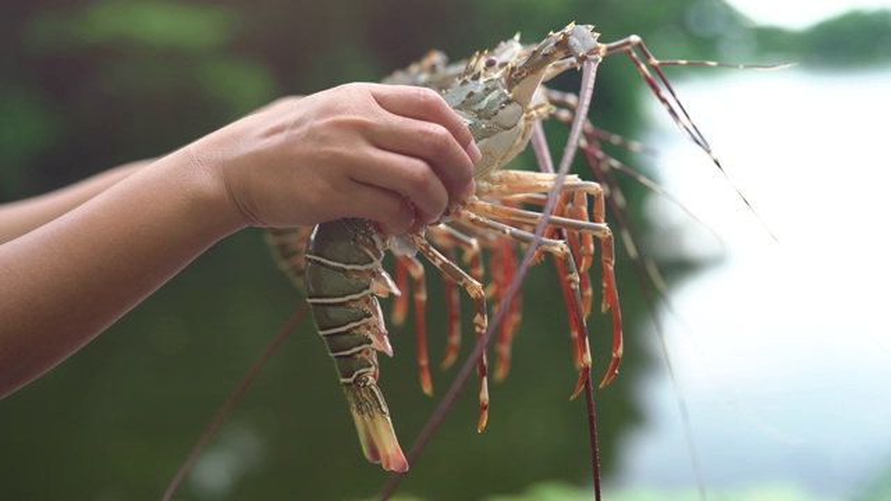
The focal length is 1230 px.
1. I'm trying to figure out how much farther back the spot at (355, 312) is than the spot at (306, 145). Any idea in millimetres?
92 millimeters
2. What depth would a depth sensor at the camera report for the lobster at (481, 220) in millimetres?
623 millimeters
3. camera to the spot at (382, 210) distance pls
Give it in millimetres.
549 millimeters
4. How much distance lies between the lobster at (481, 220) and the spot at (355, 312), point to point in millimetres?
80 millimeters
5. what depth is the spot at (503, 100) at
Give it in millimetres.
639 millimeters
